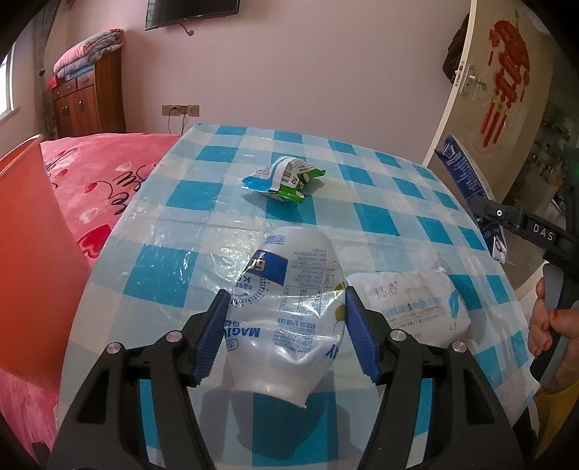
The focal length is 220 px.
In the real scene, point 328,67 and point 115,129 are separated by 69 inches, point to point.
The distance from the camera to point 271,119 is 53 inches.
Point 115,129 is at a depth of 53 inches.
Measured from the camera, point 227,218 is 9 inches away.
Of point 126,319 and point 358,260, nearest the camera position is point 126,319.
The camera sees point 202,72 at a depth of 44 inches.
